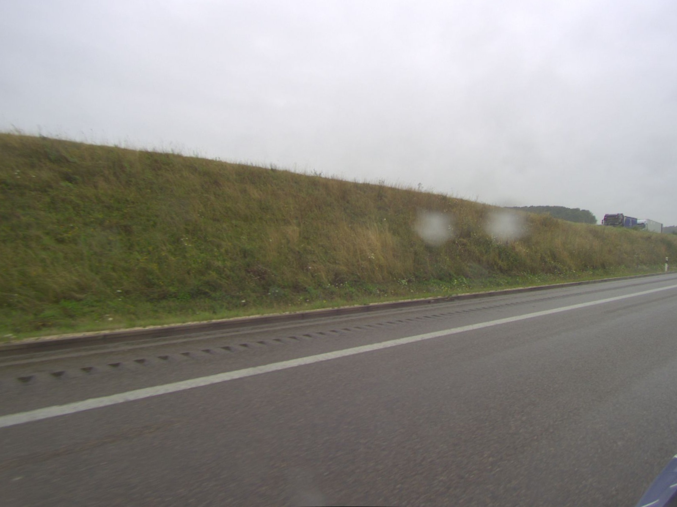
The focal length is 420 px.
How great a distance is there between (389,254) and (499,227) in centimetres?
1340

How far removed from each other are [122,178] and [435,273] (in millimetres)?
12184

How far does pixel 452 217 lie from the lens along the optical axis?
2450cm

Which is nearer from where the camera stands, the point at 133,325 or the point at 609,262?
the point at 133,325

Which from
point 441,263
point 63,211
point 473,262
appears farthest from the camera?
point 473,262

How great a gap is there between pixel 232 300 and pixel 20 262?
15.5ft

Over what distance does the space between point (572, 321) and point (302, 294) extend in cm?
729

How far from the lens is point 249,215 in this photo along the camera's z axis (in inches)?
611

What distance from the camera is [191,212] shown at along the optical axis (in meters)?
13.9

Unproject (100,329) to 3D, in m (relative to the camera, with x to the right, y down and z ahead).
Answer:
(-4.11, 1.27, 7.42)

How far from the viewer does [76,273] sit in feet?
32.7

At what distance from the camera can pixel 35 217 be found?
10962 mm

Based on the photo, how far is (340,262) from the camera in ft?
49.4

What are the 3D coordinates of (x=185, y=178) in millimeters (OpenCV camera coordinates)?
(-5719, -2723, 15892)

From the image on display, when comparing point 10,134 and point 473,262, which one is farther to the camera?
point 473,262

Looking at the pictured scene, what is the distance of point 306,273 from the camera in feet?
45.5

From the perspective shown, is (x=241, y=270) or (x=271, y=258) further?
(x=271, y=258)

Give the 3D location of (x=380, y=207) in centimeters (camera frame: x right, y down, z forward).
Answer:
(215, -228, 2148)

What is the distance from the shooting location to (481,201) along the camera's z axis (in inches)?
1208

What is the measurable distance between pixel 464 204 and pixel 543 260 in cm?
600

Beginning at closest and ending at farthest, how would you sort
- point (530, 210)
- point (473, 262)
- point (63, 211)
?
point (63, 211), point (473, 262), point (530, 210)

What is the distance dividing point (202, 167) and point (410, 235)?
9.69 metres

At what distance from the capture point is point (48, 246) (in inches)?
409
